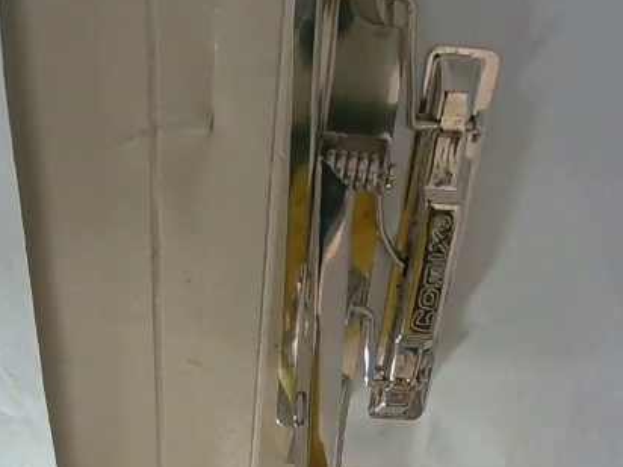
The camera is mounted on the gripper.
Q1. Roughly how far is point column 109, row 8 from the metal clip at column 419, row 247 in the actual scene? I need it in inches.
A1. 2.3 in.

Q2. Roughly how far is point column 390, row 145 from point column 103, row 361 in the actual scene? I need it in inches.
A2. 2.7 in.

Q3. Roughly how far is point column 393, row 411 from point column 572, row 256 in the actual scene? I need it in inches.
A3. 1.7 in.

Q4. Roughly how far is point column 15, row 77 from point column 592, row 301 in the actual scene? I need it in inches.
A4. 4.1 in.

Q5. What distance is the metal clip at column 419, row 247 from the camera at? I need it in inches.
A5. 3.8 in.

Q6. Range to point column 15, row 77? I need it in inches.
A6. 3.6 in.

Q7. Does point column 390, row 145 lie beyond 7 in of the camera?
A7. Nope.

